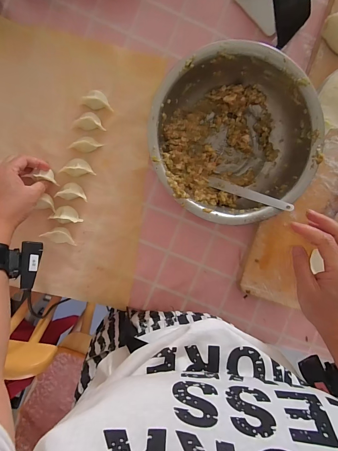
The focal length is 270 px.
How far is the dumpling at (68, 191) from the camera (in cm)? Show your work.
Edge pixels: (54, 196), (86, 198)
Physical size ≈ 5.8 cm
Size in pixels = √((86 − 54)² + (198 − 196)²) = 32 px
Depth = focal length × physical size / size in pixels = 270 × 5.8 / 32 = 48.9 cm
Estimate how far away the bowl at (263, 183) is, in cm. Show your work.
Edge pixels: (233, 38), (233, 225)
Physical size ≈ 31.8 cm
Size in pixels = 225 − 38 = 187 px
Depth = focal length × physical size / size in pixels = 270 × 31.8 / 187 = 45.9 cm
